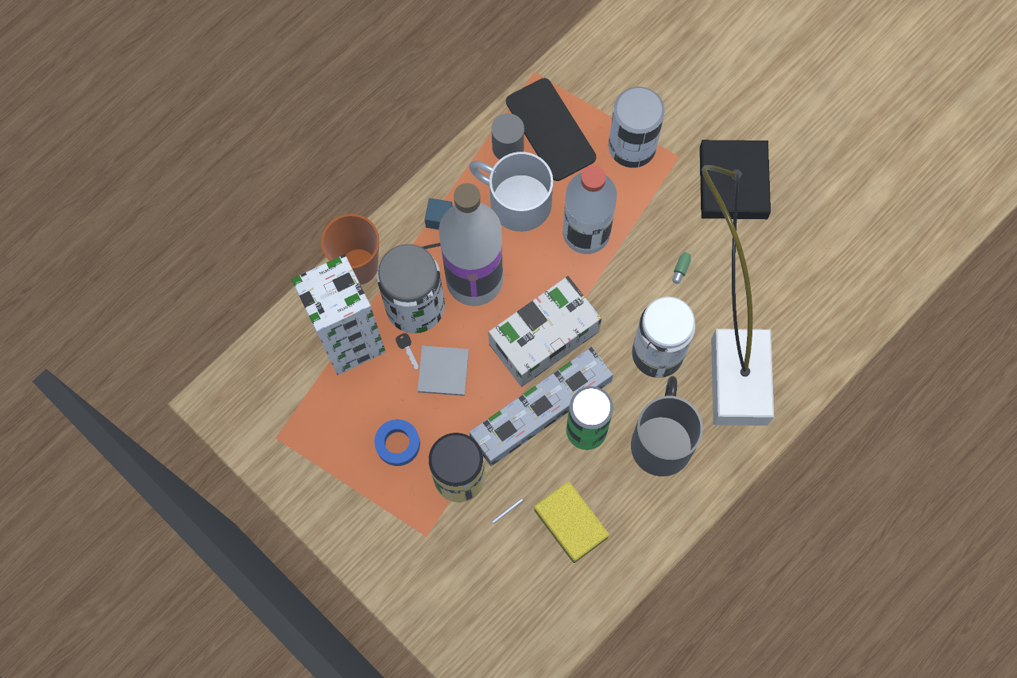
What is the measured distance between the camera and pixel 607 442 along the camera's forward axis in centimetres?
188.2

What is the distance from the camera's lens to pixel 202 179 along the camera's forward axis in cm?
281.3

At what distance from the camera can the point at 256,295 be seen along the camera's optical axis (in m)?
2.748

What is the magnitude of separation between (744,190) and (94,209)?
4.590 feet

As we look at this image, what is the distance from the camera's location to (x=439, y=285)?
1.822 m

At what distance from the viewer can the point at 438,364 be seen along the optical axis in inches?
74.96

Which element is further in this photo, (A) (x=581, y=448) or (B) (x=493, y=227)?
(A) (x=581, y=448)

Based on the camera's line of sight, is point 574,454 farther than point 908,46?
No

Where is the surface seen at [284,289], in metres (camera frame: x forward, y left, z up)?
(2.751, 0.423, 0.094)

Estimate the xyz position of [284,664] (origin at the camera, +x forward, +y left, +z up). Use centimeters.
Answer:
(256.0, 39.3, -57.2)

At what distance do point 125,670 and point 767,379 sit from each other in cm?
133.5

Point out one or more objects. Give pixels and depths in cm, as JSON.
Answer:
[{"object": "jar", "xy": [663, 337], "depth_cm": 176.4}, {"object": "bottle", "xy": [471, 248], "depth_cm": 174.0}]

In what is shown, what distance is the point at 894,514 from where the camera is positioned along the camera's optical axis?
2.626 meters

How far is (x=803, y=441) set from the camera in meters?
2.664

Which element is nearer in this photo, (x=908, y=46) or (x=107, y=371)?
(x=908, y=46)

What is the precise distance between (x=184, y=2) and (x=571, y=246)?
1336 millimetres

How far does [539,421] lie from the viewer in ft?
6.075

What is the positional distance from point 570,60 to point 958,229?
1.892 feet
